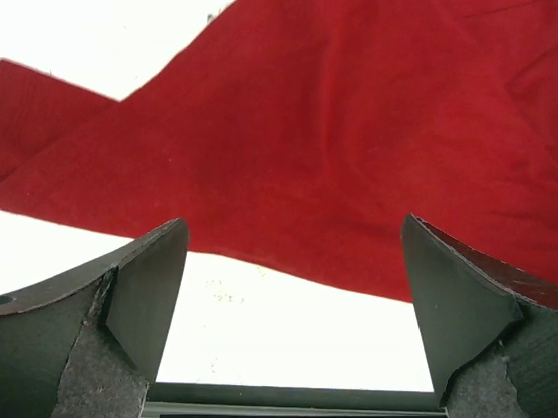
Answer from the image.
> How far apart are the fingertips and the red cloth at 334,107 in cm?
Approx. 18.2 cm.
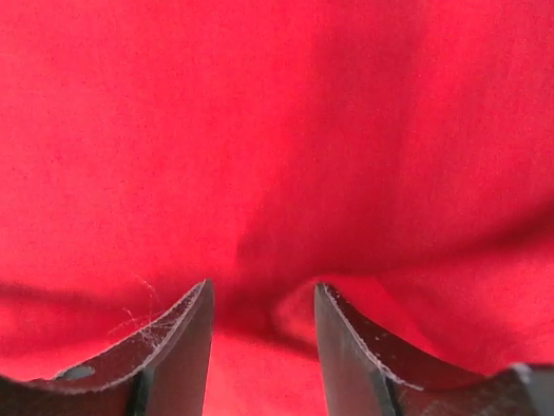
> How far apart are the fingertips and the red cloth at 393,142 in cm?
Approx. 6.9 cm.
